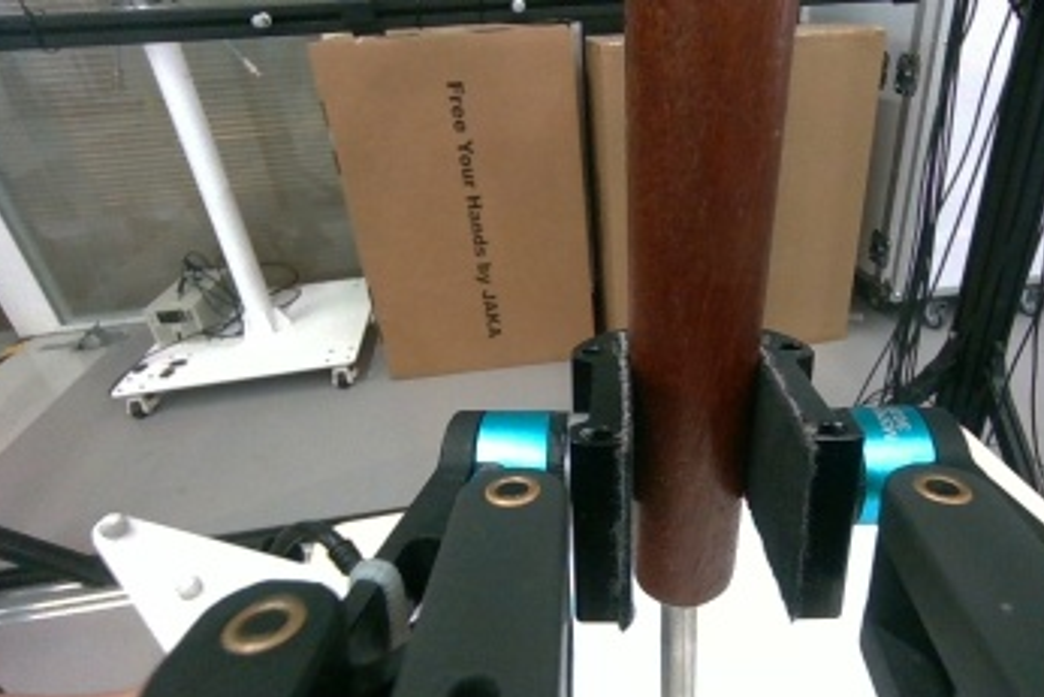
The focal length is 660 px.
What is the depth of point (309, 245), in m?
2.504
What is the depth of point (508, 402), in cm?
181.8
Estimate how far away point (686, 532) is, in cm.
11.1
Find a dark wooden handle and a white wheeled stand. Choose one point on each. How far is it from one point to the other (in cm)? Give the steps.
Dark wooden handle: at (710, 49), depth ≈ 7.4 cm
White wheeled stand: at (309, 339), depth ≈ 204.9 cm
Gap in the image plane ≈ 98.1 cm
Depth gap = 204.9 - 7.4 = 197.5 cm
Straight-line distance = √(gap in the image plane² + depth gap²) = √(98.1² + 197.5²) = 220.5 cm
